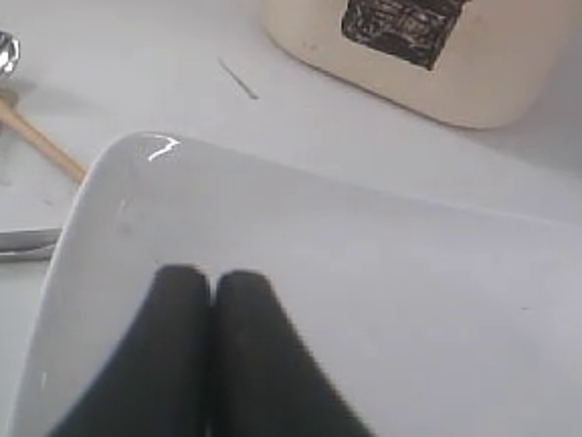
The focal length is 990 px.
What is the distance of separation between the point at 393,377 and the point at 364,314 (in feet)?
0.092

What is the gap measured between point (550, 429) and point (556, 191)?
0.158 m

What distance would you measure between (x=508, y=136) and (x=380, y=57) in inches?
3.16

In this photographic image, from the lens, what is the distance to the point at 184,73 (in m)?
0.487

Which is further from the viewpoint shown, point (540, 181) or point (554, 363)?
point (540, 181)

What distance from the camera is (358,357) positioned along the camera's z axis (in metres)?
0.369

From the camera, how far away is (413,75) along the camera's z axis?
1.635 feet

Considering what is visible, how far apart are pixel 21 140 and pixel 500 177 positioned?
0.229 m

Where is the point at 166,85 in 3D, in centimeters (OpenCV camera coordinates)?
(-6.0, -6.3, 47.4)

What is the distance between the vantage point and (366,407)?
13.92 inches

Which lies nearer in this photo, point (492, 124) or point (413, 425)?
point (413, 425)

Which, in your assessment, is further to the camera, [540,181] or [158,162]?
[540,181]

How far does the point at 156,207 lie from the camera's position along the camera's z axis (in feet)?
1.289

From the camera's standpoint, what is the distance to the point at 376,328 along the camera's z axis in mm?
382

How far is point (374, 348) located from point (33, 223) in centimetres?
13.5

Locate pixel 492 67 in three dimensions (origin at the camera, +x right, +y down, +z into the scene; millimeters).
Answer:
(98, -73, 487)

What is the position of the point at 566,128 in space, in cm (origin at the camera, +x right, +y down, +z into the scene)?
(14.7, -4.9, 54.7)

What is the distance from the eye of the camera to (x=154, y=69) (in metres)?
0.482

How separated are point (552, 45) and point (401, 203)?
0.127 m

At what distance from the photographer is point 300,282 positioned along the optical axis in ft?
1.272

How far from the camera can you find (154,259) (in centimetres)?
37.3
